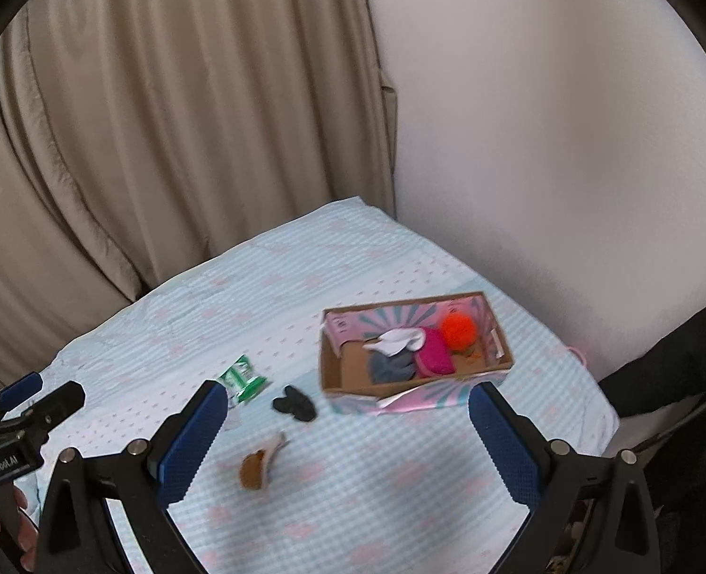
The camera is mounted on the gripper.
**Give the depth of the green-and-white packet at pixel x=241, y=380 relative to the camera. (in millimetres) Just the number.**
534

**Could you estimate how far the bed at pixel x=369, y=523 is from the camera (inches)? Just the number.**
13.3

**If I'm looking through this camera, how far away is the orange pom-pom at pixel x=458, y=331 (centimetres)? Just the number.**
51.2

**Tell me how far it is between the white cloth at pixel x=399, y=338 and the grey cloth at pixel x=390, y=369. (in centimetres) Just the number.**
6.2

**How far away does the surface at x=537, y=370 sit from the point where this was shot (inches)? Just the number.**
18.9

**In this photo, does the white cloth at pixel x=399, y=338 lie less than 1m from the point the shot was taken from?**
Yes

